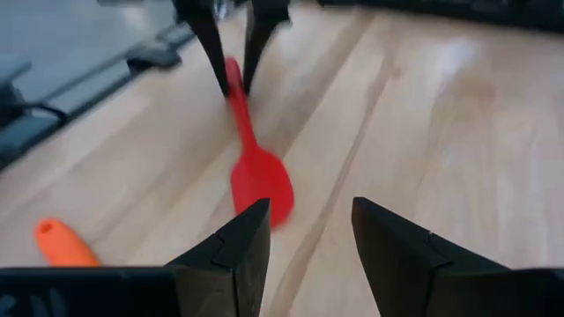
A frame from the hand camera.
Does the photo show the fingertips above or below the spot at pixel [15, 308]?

In the photo, the fingertips are above the spot at pixel [15, 308].

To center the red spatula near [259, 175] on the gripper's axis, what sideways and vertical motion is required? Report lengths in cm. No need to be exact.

Move 3 centimetres left and 2 centimetres down.

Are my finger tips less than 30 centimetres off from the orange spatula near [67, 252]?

Yep

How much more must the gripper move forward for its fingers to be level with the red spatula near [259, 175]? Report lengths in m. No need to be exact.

Approx. 0.08 metres.

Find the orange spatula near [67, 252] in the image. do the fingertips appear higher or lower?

In the image, the fingertips appear higher than the orange spatula near [67, 252].

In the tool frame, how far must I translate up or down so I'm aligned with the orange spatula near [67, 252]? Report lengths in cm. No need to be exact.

It's 5 centimetres down in the gripper's frame.

